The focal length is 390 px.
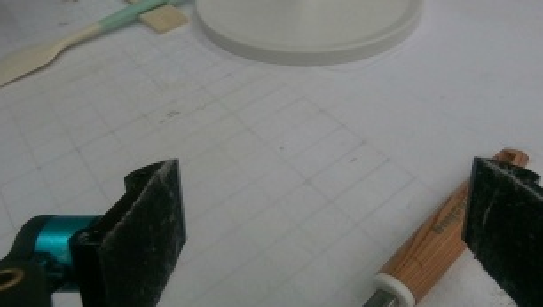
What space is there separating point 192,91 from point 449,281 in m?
0.21

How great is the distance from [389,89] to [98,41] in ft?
0.82

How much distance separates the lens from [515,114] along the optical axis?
247 mm

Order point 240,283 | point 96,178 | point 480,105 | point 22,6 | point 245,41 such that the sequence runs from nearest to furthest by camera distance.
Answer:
point 240,283, point 96,178, point 480,105, point 245,41, point 22,6

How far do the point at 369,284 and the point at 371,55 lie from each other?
0.19 m

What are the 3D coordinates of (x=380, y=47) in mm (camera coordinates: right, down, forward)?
(85, -83, 299)

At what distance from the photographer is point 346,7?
334 mm

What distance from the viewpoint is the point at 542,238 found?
2.80 inches

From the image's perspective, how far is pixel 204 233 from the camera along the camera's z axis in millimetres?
201

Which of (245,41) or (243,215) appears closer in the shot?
(243,215)

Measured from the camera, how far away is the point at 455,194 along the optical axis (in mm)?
190

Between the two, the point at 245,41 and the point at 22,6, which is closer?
the point at 245,41

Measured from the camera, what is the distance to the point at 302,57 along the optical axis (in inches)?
11.53

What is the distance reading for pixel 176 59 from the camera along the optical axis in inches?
12.45

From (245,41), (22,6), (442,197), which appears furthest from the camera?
(22,6)

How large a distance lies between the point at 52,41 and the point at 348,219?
0.30 meters

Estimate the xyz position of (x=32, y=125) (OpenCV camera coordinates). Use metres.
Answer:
(-0.164, -0.019, 0.271)

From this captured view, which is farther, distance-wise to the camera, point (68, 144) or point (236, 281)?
point (68, 144)

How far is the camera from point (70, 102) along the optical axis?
286mm

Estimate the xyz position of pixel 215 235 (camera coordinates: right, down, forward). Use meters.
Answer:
(-0.029, 0.042, 0.200)

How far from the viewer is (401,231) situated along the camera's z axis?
0.634ft

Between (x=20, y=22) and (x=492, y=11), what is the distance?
0.44 metres

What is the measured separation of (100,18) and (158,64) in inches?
4.31
